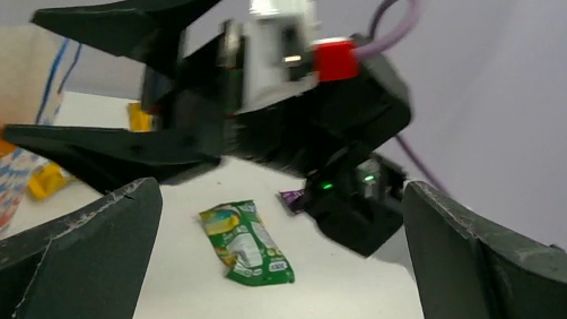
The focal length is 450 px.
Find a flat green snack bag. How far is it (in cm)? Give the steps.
Pixel: (241, 244)
Opposite edges: (225, 204), (265, 285)
Span in pixels = sqrt((265 - 225)**2 + (285 - 204)**2) = 90 px
Real span ~ 15.6 cm
Distance = focal length * real span / span in pixels = 450 * 15.6 / 90 = 78.0 cm
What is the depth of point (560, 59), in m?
0.819
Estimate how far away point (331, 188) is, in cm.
31.7
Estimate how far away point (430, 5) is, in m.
1.048
